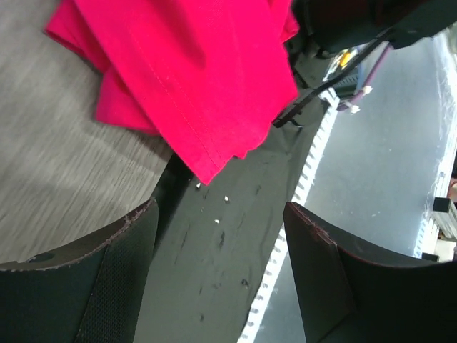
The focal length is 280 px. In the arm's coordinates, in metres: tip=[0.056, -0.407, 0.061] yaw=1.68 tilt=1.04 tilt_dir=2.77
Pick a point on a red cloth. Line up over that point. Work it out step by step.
Red cloth: pixel (197, 74)
Going straight down, the gripper lands at: (177, 199)
Error right in the picture ≈ -0.011 m (as if seen from straight overhead; perspective puts the point's pixel right of the landing spot)
Error up in the picture ≈ 0.070 m
Picture right, in the arm's axes = (cos(yaw), sin(yaw)) = (cos(1.68), sin(1.68)) = (-0.109, 0.994)
Picture up, in the arm's axes = (-sin(yaw), cos(yaw)) = (-0.994, -0.109)
Move = error right × picture right + error up × picture up = -0.011 × (-0.109, 0.994) + 0.070 × (-0.994, -0.109) = (-0.068, -0.019) m
New position = tip + move = (0.056, -0.407) + (-0.068, -0.019) = (-0.012, -0.426) m
Length of the move = √((-0.068)² + (-0.019)²) = 0.071 m
Lined up already (within 0.02 m)? 0.071 ≥ 0.02, so no
